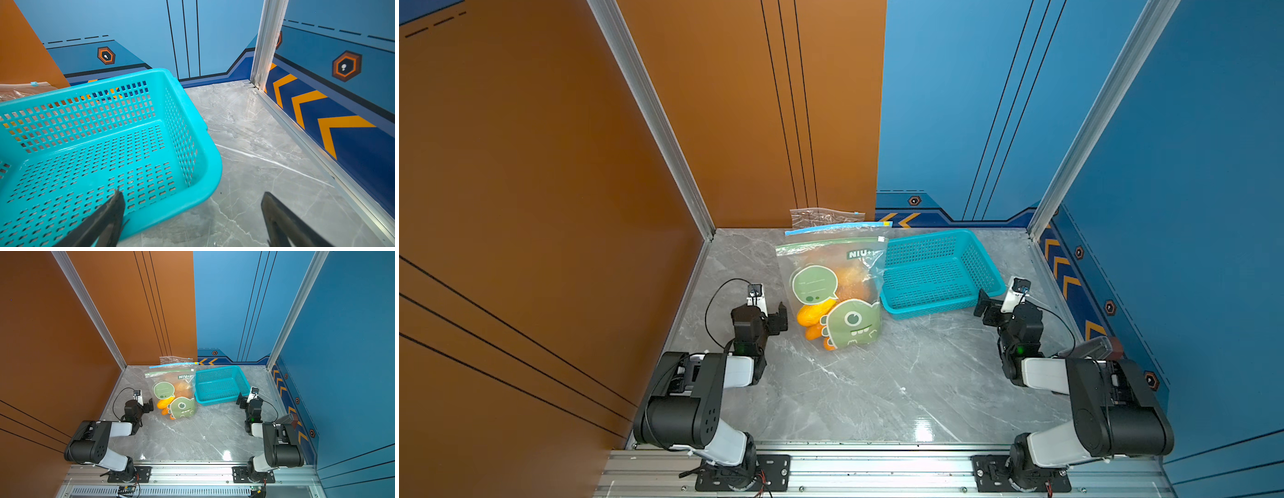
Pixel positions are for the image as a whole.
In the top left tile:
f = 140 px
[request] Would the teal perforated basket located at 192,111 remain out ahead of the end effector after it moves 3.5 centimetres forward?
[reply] Yep
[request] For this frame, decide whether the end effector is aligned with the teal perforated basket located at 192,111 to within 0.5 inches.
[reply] Nope
